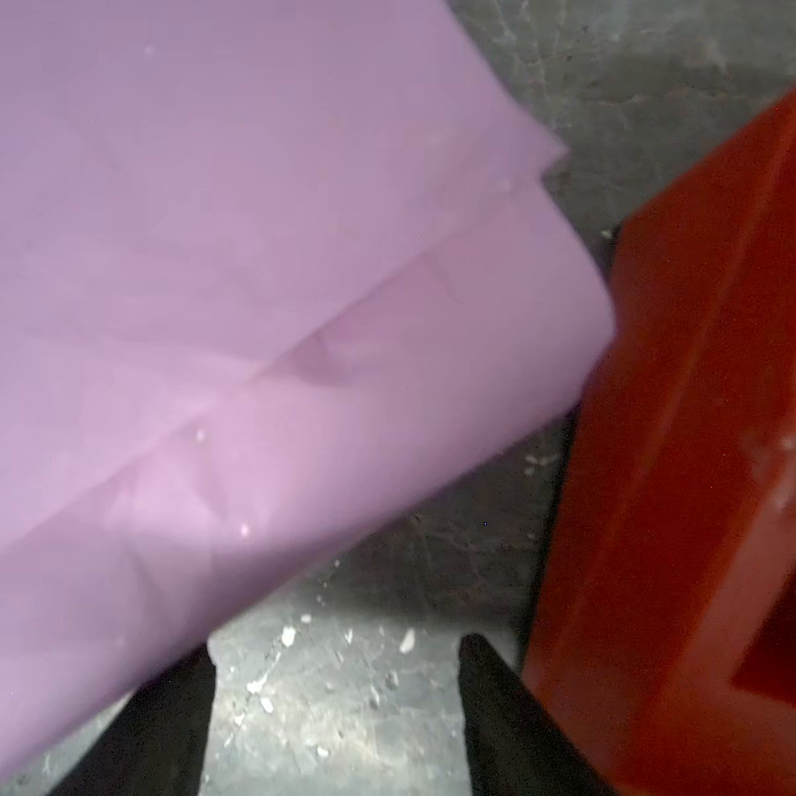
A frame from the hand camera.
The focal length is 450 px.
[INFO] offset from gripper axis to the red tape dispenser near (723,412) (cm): 7.1 right, then 5.0 up
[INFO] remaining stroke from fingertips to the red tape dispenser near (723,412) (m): 0.008
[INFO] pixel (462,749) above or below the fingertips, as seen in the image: below
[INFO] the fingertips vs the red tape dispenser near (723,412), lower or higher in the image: lower
